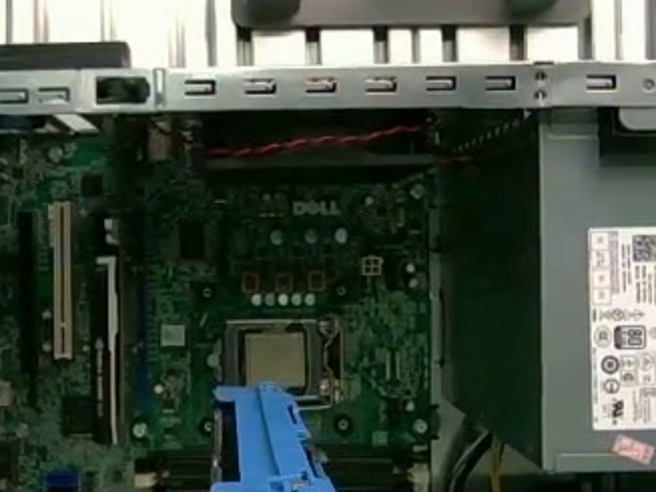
Q1. Of the two, pixel (350, 129) and pixel (474, 272), which is closest to the camera?
A1. Pixel (350, 129)

Q2. Which has more distance from the camera: pixel (11, 63) or pixel (321, 31)?
A2. Pixel (321, 31)

Q3. In the actual world, pixel (29, 93) is how far from pixel (350, 129)? I need it in inches. Roughly is fine. Write numbers in words.
A3. Five inches

Q4. Pixel (19, 356) or pixel (29, 93): which one is nearer the camera?
A4. Pixel (29, 93)

Q5. How far from the camera would you say pixel (370, 45) is? I need it in inches. Roughly is fine. Write numbers in words.
A5. Eighteen inches

Q6. Between pixel (474, 272) and pixel (370, 45), how far is it? I need it in inches. Roughly is fine. Write numbers in words.
A6. Six inches

